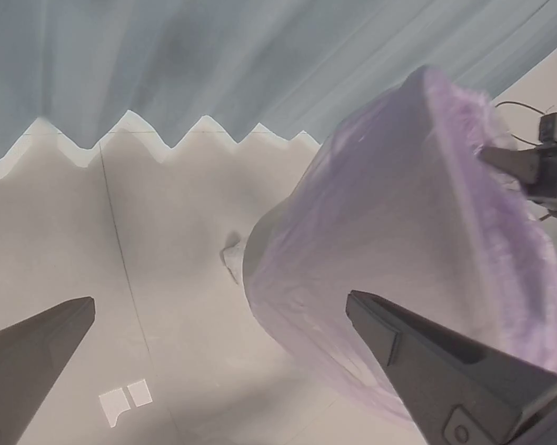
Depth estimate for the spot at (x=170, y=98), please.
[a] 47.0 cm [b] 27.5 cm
a

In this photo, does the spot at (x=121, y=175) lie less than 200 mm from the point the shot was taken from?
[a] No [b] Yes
a

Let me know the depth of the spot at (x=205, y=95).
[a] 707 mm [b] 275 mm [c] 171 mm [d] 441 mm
d

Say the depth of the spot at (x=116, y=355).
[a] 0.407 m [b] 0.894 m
a

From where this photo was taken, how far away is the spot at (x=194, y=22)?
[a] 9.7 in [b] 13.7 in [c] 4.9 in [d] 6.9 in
b

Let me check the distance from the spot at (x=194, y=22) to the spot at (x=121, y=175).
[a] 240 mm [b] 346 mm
b

